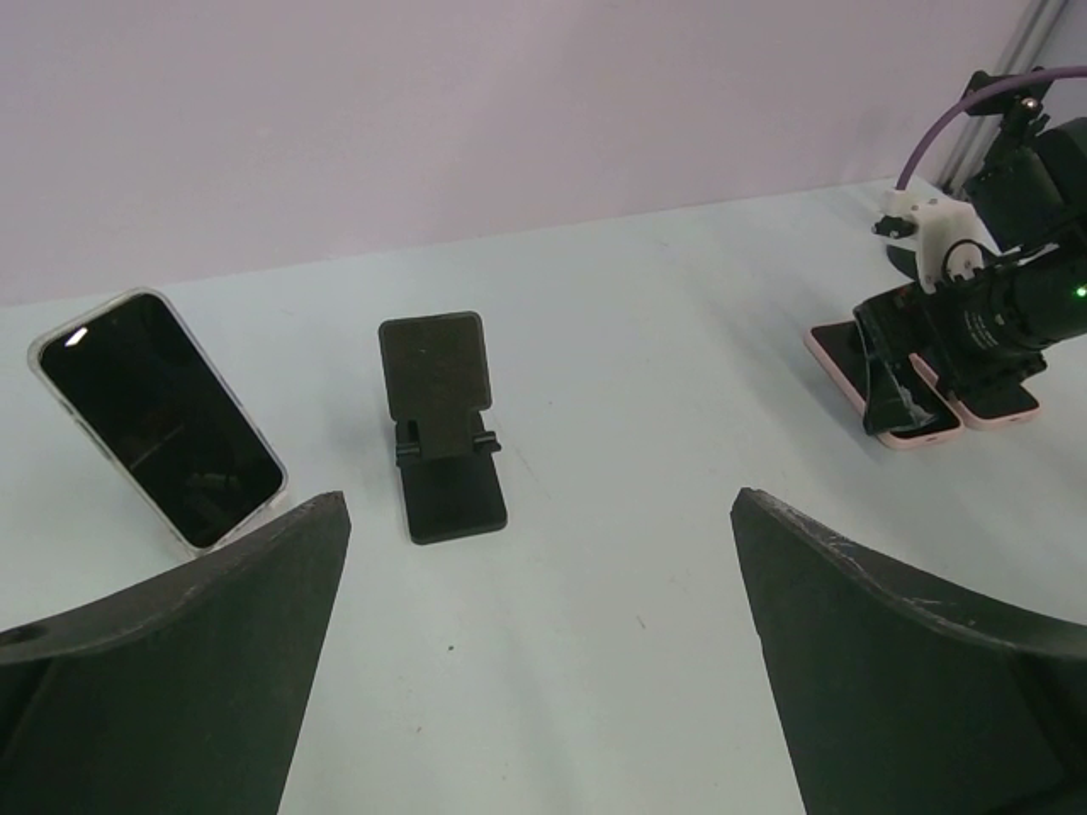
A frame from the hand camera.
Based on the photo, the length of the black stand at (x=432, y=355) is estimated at 15 cm.
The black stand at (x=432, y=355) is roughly 6 cm across.
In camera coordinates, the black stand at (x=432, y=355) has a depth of 43 cm.
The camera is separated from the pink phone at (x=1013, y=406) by 58 cm.
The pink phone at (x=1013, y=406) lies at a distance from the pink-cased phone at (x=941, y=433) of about 9 cm.
